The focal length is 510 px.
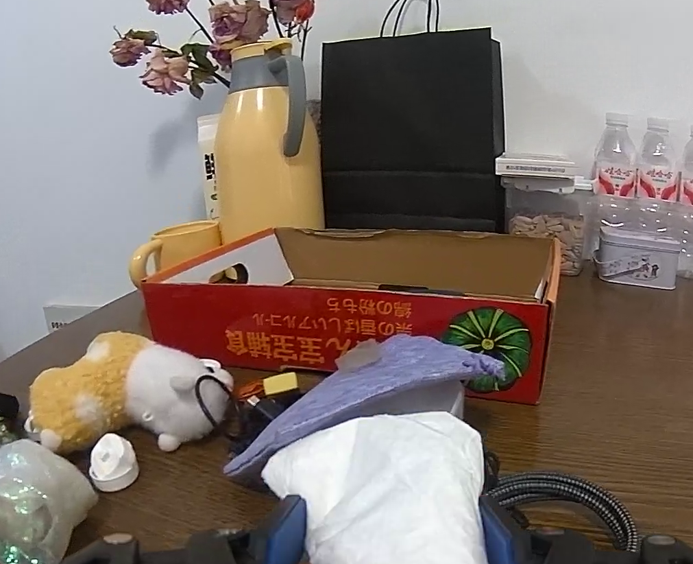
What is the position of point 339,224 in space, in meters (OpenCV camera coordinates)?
(-0.011, -0.086, 0.753)

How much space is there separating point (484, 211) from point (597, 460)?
1.488ft

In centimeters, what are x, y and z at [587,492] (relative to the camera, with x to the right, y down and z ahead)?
(11.1, 9.3, 20.1)

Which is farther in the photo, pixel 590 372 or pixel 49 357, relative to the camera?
pixel 49 357

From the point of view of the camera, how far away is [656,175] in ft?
1.99

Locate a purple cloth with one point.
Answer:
(369, 386)

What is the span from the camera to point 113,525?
0.733 ft

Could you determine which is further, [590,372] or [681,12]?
[681,12]

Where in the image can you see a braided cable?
(589, 510)

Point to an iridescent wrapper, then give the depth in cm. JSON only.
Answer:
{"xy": [23, 510], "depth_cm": 18.0}

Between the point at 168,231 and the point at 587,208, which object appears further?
the point at 168,231

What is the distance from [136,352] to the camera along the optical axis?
31.5 centimetres

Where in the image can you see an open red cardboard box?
[352, 331]

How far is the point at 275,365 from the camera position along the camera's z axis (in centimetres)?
38.3

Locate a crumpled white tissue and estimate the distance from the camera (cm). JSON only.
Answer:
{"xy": [397, 510], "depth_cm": 11.7}

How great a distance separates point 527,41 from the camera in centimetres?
67.7

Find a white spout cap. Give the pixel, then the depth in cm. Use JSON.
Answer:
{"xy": [114, 462], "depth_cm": 25.4}

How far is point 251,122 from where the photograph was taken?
608mm

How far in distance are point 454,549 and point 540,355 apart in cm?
21.7

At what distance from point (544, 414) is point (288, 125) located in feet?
1.45

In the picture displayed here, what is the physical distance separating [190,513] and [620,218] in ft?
2.13

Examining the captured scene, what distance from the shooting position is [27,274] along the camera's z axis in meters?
1.31

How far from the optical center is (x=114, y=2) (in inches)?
37.34
